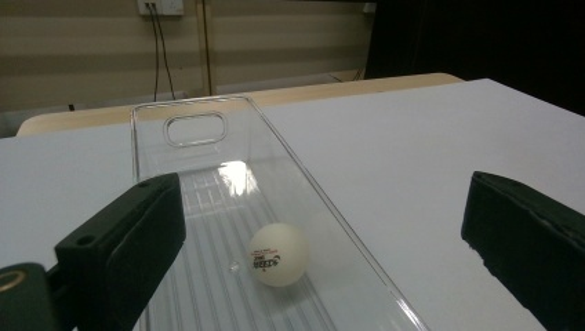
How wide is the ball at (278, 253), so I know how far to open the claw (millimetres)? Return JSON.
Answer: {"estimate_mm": 36}
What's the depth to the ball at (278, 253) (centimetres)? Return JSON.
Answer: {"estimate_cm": 17.9}
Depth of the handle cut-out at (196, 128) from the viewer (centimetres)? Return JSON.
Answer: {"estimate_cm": 27.5}
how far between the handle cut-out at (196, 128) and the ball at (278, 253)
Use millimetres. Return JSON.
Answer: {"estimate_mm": 151}
